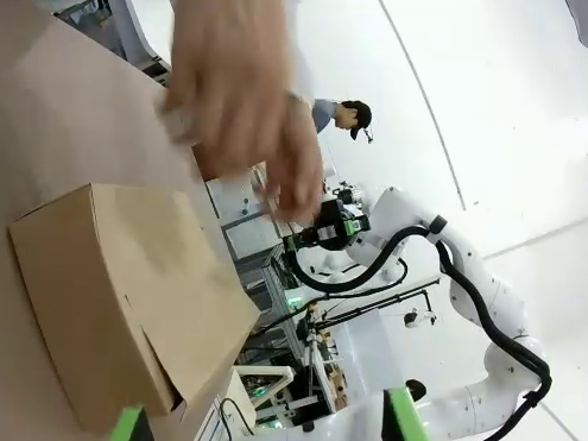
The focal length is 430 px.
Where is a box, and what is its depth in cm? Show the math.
Position in the image: (137, 309)
Opposite edges: (95, 184), (181, 403)
Span in pixels = sqrt((181 - 95)^2 + (403 - 184)^2) = 235 px
Real span: about 18.2 cm
Depth = focal length * real span / span in pixels = 430 * 18.2 / 235 = 33.3 cm
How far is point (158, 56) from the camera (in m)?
0.93
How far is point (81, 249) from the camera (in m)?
0.29
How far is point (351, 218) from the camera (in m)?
0.72
